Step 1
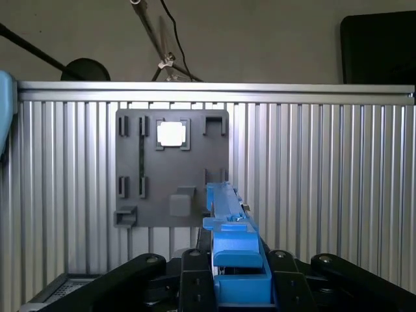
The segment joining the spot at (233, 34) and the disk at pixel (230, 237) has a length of 1414 mm.
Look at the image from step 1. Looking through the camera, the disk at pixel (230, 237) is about 111 mm away.
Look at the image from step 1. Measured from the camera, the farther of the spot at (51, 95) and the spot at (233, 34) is the spot at (233, 34).
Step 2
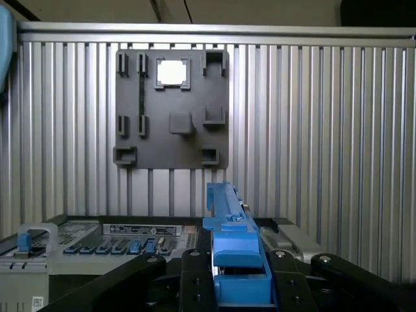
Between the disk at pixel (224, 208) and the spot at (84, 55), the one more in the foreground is the disk at pixel (224, 208).
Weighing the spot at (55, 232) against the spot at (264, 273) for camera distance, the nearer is the spot at (264, 273).
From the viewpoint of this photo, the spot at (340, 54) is 493 mm away.
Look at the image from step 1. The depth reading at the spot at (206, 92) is 487 mm.
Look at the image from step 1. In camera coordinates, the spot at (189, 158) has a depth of 474 mm.
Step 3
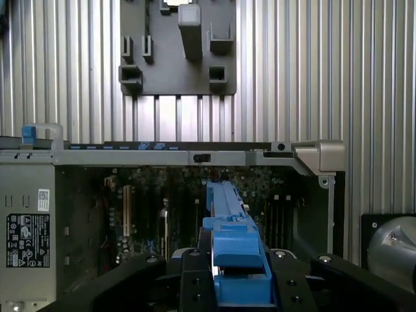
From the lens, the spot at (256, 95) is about 471 mm away.
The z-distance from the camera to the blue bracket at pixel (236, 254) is 106 mm.
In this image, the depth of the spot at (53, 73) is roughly 463 mm.
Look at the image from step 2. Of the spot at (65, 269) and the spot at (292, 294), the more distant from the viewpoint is the spot at (65, 269).
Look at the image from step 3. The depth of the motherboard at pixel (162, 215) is 385 mm.
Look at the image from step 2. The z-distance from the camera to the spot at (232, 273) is 105 mm.
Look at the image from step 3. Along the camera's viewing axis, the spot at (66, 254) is 326 mm out.
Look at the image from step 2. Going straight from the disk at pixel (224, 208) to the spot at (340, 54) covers 469 mm.
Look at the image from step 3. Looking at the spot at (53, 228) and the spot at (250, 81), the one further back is the spot at (250, 81).
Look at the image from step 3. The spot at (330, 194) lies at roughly 308 mm from the camera.
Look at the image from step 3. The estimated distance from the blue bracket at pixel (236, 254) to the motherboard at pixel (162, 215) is 294 mm.
